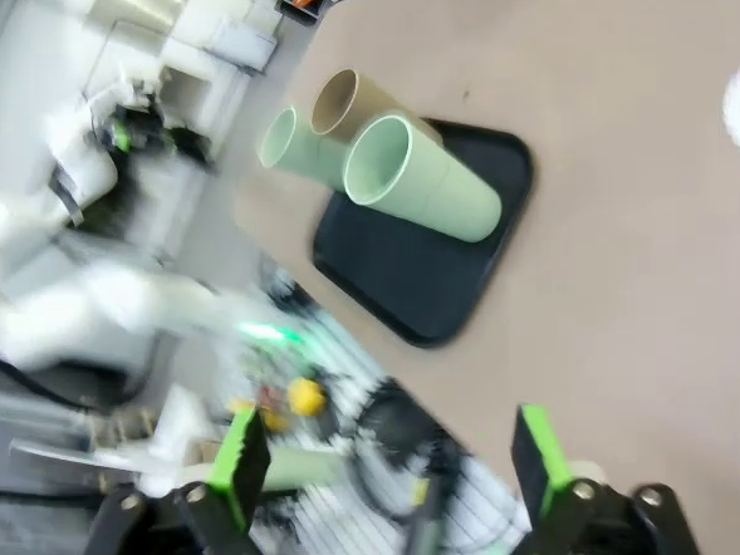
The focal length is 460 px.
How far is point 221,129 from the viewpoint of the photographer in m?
3.950

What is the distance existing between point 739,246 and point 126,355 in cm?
483.9

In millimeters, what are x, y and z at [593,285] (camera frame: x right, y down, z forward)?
(203, 6, 380)

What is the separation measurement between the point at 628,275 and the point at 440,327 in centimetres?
21.4

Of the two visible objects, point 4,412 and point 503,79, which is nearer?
point 503,79

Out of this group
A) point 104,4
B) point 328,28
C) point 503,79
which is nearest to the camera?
point 503,79

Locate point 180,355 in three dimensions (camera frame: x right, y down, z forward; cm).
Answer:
(-158.4, 64.6, 353.9)

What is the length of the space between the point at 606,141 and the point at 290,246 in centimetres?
55.3

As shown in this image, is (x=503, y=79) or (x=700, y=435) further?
(x=503, y=79)

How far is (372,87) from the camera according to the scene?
477 millimetres

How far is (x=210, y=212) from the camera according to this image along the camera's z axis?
3.725 m

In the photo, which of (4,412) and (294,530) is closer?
(294,530)

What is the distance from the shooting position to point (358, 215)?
66.5 cm

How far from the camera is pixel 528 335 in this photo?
419 mm

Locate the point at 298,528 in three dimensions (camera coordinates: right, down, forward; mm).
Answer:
(-141, 486, 786)

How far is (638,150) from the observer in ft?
1.202

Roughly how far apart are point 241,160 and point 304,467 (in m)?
3.170

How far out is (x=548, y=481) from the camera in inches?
4.03

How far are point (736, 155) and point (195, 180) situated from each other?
428.5 cm

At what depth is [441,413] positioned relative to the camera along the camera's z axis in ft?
1.545

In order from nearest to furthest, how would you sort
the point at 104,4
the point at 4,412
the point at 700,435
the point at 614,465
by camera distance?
the point at 700,435, the point at 614,465, the point at 4,412, the point at 104,4

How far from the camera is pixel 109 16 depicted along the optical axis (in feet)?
9.857

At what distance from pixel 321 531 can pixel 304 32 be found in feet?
11.753
